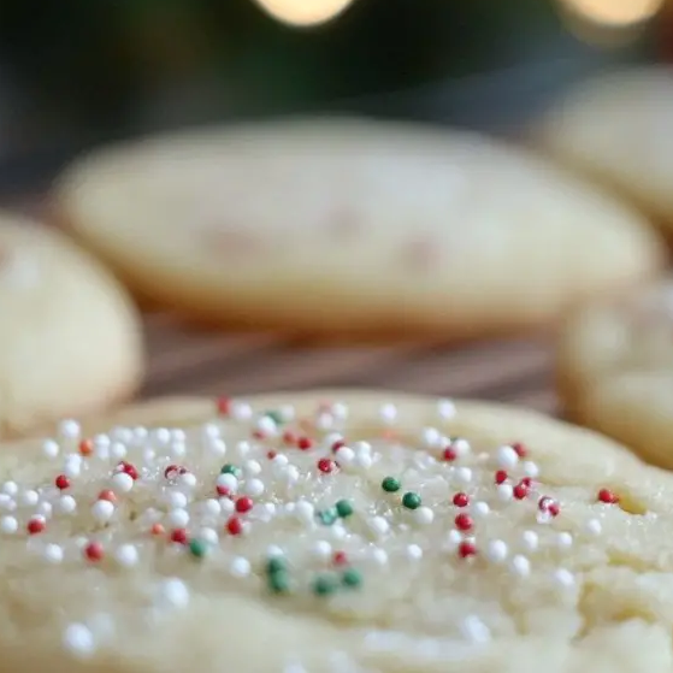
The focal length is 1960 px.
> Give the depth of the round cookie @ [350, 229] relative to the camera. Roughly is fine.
Looks like 222 millimetres.
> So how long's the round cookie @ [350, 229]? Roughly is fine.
I'd put the round cookie @ [350, 229] at 69 millimetres.
